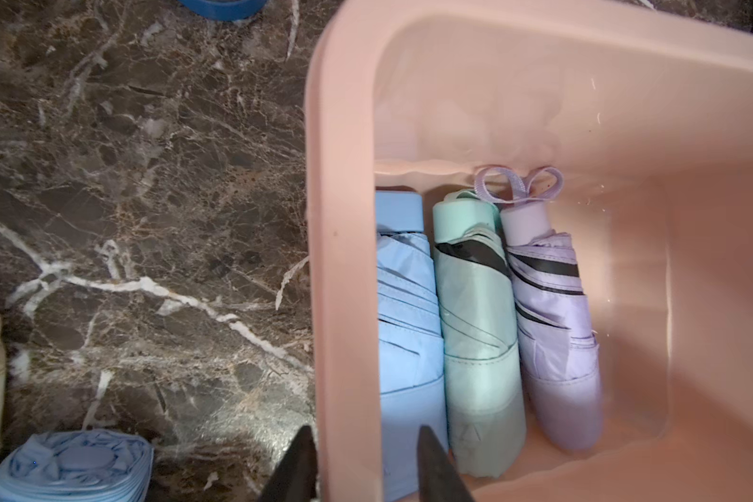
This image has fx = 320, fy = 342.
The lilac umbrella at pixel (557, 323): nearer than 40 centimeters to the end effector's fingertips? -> Yes.
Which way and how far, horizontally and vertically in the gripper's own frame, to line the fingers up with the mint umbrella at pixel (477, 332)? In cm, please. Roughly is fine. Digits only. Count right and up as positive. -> (+6, -3)
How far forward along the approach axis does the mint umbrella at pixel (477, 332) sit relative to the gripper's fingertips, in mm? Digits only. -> 84
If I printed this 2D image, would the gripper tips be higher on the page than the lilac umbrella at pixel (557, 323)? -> No.
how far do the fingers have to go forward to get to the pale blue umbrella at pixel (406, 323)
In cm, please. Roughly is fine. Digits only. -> 8
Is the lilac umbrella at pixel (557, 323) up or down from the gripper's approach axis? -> down
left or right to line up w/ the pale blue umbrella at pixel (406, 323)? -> right
